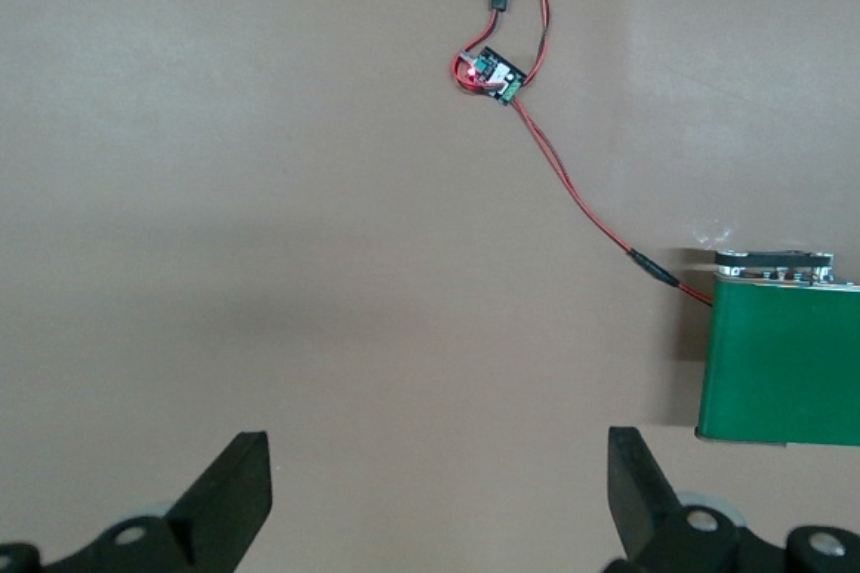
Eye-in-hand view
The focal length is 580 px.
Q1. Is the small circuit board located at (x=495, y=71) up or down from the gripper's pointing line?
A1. In gripper coordinates, pointing straight at the small circuit board located at (x=495, y=71) requires the gripper to move up.

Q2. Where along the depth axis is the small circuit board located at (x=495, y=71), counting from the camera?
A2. The camera's distance to the small circuit board comes out to 54.3 cm.

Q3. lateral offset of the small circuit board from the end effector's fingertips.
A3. The side-to-side move that centers the gripper on the small circuit board is 2.5 cm right.

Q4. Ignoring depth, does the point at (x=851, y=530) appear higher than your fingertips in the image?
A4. No.

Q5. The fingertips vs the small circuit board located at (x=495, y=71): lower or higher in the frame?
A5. The fingertips are lower in the frame.

